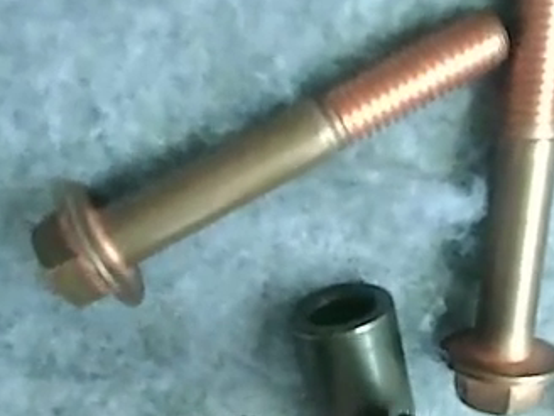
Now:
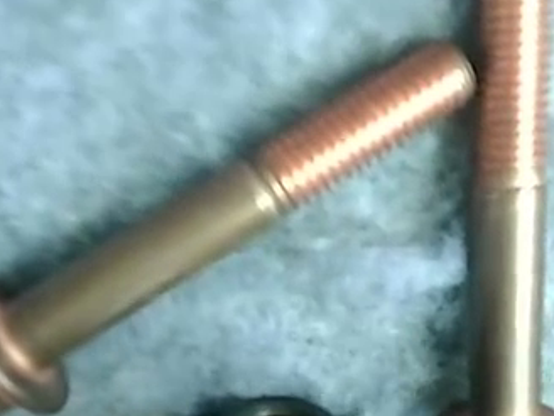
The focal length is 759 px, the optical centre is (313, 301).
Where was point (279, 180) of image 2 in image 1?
[341, 118]
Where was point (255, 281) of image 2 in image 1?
[311, 206]
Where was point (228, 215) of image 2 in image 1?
[297, 145]
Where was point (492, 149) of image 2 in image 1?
[518, 104]
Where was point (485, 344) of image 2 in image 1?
[501, 274]
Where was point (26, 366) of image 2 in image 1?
[117, 261]
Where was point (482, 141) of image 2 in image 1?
[512, 98]
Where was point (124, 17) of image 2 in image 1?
out of view
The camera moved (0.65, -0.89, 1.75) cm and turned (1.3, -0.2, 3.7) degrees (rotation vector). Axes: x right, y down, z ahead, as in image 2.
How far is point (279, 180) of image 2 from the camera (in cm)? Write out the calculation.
Match in image 1: (341, 118)
Lens distortion: small
Without the rotation = (341, 118) rotated by (-1.3, 0.2, -3.7) degrees = (332, 135)
Disparity in x = 332 − 279 = 53 px
Pixels from centre = 332 − 313 = 19 px
Depth = (focal length × move right − pixels from centre × move ahead) / disparity = (759 × 0.65 − 19 × 1.75) / 53 = (493.35 − 33.25) / 53 = 460.1 / 53 = 8.7 cm
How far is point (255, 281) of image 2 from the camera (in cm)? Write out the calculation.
Match in image 1: (311, 206)
Lens distortion: small
Without the rotation = (311, 206) rotated by (-1.3, 0.2, -3.7) degrees = (308, 224)
Disparity in y = 224 − 281 = -57 px
Pixels from centre = 224 − 301 = -77 px
Depth = (focal length × move down − pixels from centre × move ahead) / disparity = (759 × (-0.89) − (-77) × 1.75) / (-57) = (-675.51 − (-134.75)) / (-57) = -540.76 / (-57) = 9.5 cm
